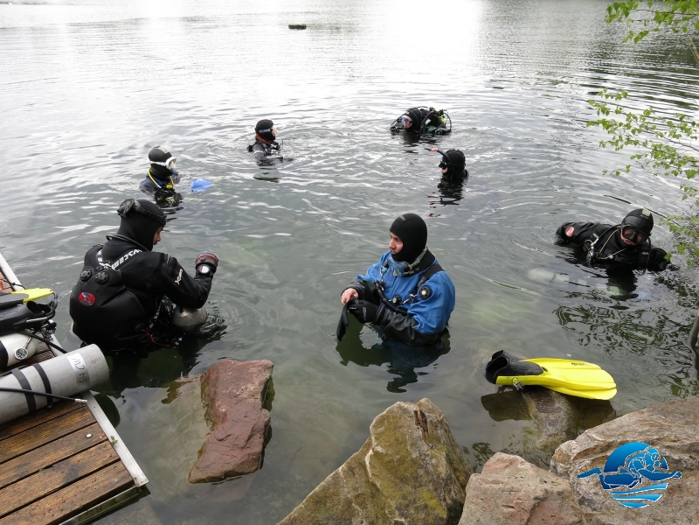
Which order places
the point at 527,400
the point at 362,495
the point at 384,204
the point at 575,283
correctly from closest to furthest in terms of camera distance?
the point at 362,495 → the point at 527,400 → the point at 575,283 → the point at 384,204

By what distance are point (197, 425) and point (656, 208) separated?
8619mm

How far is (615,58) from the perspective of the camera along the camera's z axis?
927 inches

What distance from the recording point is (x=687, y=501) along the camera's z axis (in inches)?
121

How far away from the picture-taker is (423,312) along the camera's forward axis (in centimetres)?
490

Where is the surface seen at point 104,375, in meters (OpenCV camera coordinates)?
(-2.17, 1.00, 4.36)

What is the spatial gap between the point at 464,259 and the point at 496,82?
1433cm

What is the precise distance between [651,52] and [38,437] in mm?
30012

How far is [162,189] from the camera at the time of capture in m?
8.88

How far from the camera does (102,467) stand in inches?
146

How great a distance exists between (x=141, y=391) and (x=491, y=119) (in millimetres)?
12330

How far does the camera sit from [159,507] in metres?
3.63

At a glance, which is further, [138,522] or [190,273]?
[190,273]

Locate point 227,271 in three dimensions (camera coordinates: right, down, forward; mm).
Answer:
(-1721, 130, 6961)

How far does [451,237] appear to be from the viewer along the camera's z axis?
795 centimetres

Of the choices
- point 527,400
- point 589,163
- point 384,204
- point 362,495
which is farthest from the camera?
point 589,163

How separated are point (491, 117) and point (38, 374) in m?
13.2

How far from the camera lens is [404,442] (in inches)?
136

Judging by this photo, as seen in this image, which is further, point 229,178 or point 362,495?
point 229,178

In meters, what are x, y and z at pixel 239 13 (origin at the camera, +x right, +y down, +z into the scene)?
(-11.95, -27.09, 53.72)

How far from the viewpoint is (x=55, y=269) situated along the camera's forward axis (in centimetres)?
704

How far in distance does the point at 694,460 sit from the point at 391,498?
2039mm
